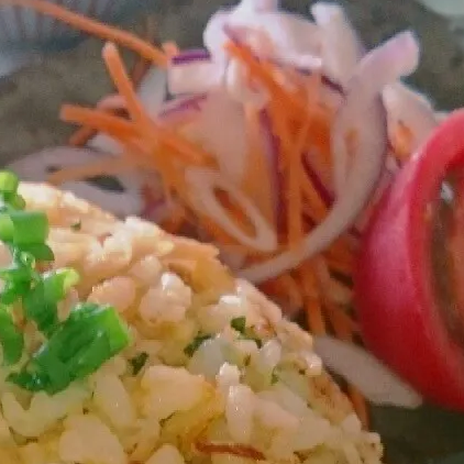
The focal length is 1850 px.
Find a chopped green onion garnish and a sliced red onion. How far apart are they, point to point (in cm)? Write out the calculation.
Chopped green onion garnish: pixel (75, 349), depth ≈ 25.6 cm
Sliced red onion: pixel (364, 155), depth ≈ 33.0 cm
Difference across the image ≈ 6.2 cm
Depth difference = 33.0 - 25.6 = 7.4 cm
Straight-line distance = sqrt(difference across the image^2 + depth difference^2) = sqrt(6.2^2 + 7.4^2) = 9.7 cm
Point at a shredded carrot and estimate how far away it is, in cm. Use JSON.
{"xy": [86, 24], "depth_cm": 35.7}
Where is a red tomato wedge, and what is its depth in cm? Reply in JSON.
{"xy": [451, 265], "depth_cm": 31.3}
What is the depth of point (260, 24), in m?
0.346
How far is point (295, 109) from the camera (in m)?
0.338
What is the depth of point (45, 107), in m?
0.354
